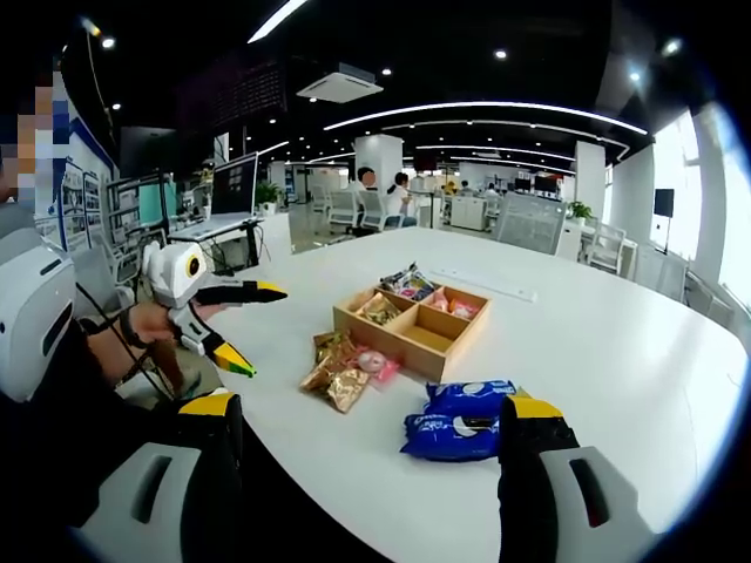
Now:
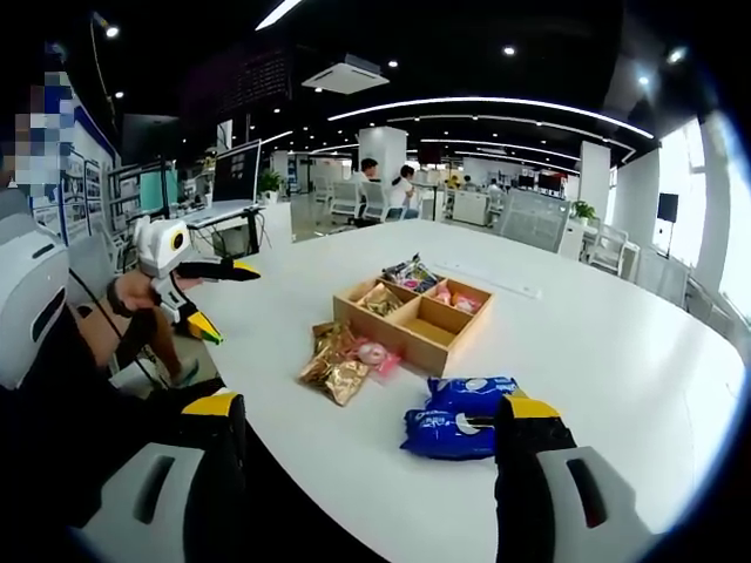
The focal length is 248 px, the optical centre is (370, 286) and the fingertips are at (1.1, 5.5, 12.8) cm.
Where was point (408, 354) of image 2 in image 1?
[407, 361]
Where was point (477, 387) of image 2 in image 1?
[474, 391]
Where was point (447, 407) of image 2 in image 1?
[445, 411]
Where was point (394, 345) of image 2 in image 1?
[393, 353]
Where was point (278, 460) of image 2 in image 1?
[280, 463]
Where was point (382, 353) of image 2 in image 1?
[381, 361]
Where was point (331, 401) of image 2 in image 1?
[333, 409]
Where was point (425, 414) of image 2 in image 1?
[424, 418]
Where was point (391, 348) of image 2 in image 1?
[390, 356]
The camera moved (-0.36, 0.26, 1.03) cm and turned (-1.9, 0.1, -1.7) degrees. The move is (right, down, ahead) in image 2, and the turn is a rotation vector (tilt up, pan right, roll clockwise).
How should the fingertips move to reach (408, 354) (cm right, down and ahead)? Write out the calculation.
In image 1: (407, 361)
Lens distortion: small
Without the rotation = (407, 361) rotated by (1.9, -0.1, 1.7) degrees = (404, 353)
Disparity in x = 404 - 408 = -4 px, too small to triangulate
Depth by eye ≈ 31.7 cm
Right of the camera ≈ 5.1 cm
Down from the camera ≈ 9.1 cm
Offset = (right, down, depth) - fingertips = (5.1, 9.1, 31.7) - (1.1, 5.5, 12.8) = (4.0, 3.6, 18.9) cm
If I closed now, would that point be between the fingertips? no
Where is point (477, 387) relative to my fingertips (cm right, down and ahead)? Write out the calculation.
In image 1: (474, 391)
Lens distortion: too large to triangulate
Depth by eye ≈ 22.4 cm
Right of the camera ≈ 11.0 cm
Down from the camera ≈ 10.5 cm
Offset = (right, down, depth) - fingertips = (11.0, 10.5, 22.4) - (1.1, 5.5, 12.8) = (9.9, 5.0, 9.6) cm
If I closed now, would that point be between the fingertips? no
